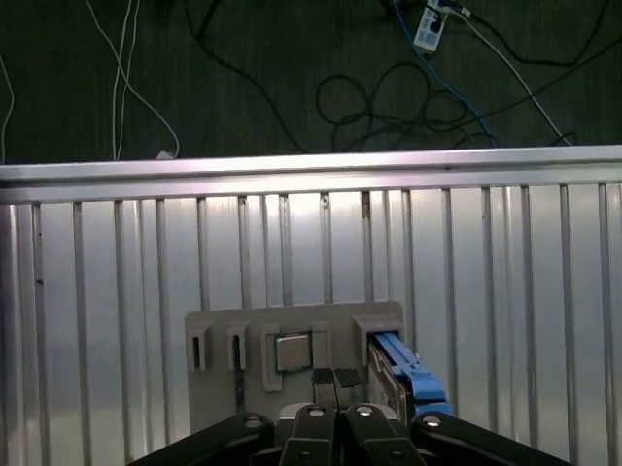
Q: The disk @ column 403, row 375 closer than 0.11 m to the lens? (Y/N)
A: N
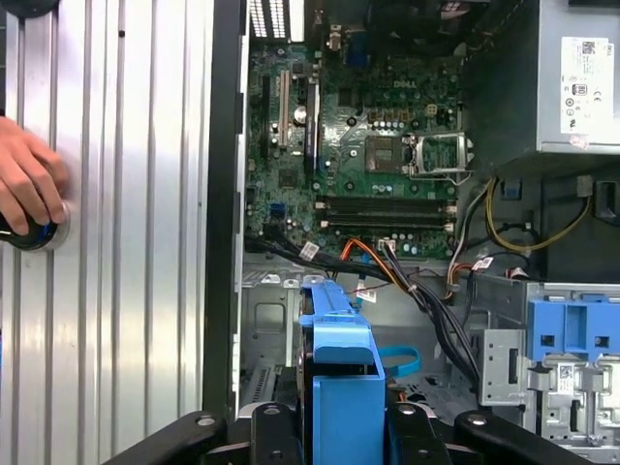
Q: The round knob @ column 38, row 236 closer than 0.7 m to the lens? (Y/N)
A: Y
